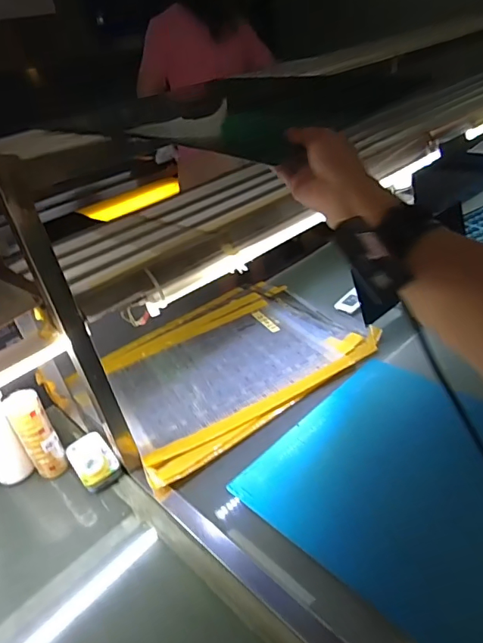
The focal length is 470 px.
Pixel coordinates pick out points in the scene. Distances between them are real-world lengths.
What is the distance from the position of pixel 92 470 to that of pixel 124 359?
0.321 m

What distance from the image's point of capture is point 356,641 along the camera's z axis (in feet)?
1.720

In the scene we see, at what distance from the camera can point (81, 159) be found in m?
2.022

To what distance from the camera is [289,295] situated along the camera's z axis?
3.952ft

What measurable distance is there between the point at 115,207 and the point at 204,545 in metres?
1.781

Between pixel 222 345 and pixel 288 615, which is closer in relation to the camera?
pixel 288 615

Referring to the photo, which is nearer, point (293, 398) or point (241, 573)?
point (241, 573)

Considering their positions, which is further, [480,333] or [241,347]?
[241,347]

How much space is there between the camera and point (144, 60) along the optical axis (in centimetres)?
169.2

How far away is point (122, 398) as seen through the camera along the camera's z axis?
932 millimetres

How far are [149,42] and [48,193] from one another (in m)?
0.786

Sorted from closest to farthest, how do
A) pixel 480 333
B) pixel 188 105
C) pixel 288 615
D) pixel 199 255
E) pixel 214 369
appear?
pixel 480 333 → pixel 288 615 → pixel 199 255 → pixel 214 369 → pixel 188 105

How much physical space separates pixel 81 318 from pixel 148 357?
1.324 ft

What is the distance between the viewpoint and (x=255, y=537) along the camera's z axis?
65.7cm

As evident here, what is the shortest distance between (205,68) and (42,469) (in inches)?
54.80

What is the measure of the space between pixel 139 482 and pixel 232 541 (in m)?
0.193

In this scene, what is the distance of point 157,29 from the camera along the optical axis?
5.259 ft

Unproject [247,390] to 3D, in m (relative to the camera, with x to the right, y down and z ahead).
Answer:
(0.011, 0.137, 0.922)

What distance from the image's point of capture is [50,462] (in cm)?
78.1

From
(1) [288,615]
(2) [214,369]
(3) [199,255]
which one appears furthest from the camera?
(2) [214,369]

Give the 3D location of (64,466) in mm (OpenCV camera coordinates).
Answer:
(-301, 247, 801)

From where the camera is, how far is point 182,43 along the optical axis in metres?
1.595

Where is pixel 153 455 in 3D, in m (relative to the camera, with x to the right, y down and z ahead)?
(-0.149, 0.227, 0.790)
